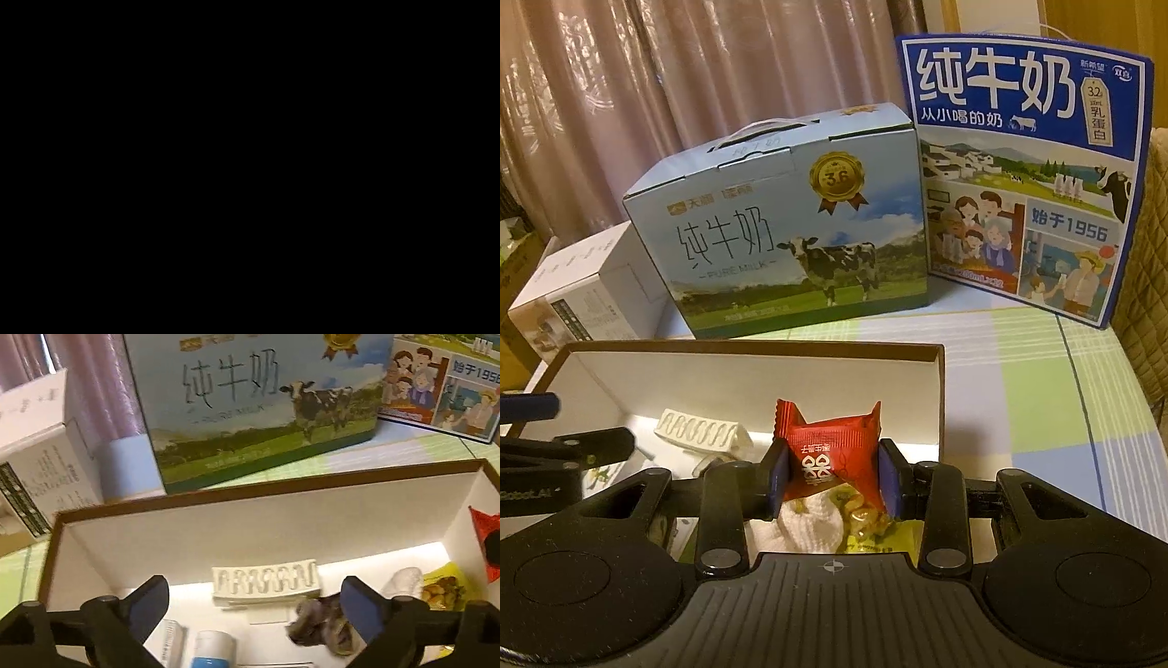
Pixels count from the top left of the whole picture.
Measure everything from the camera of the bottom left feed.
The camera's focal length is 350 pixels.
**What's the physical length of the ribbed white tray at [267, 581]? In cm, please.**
Roughly 8 cm

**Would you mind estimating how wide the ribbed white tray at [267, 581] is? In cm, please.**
Roughly 3 cm

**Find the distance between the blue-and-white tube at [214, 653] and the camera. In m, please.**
Roughly 0.24 m

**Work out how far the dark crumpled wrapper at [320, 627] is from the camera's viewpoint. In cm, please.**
Roughly 24 cm

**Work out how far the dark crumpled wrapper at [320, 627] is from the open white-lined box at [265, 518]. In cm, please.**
Roughly 9 cm

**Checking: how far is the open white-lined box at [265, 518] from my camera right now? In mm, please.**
Roughly 252 mm

